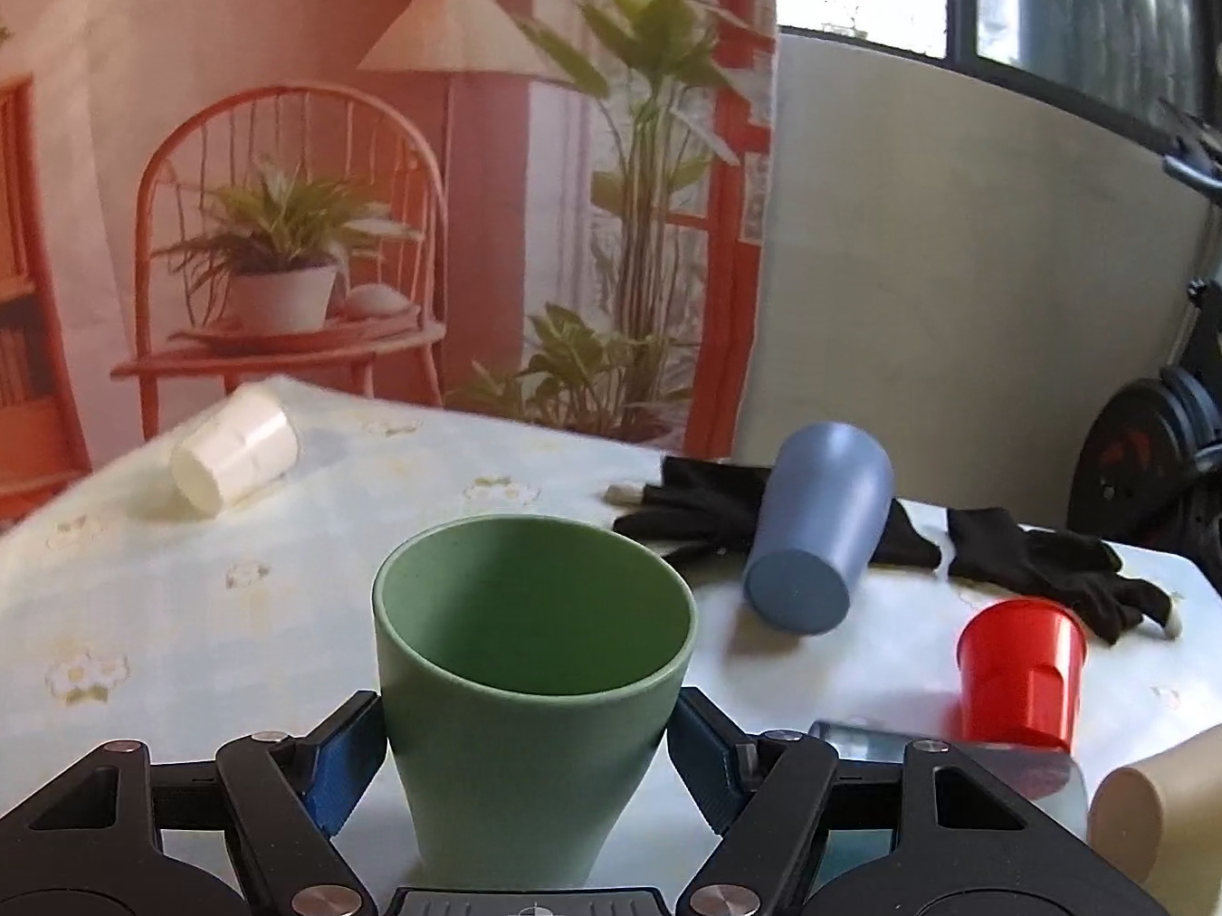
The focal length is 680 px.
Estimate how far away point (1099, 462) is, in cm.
93.9
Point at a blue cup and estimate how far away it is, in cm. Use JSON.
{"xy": [821, 537], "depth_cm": 28.3}
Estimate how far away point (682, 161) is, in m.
0.831
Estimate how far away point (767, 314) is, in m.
1.199
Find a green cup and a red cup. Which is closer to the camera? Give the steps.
Green cup: pixel (535, 709), depth ≈ 10.0 cm
Red cup: pixel (1020, 674), depth ≈ 20.5 cm
Depths: 10.0 < 20.5
Closer: green cup
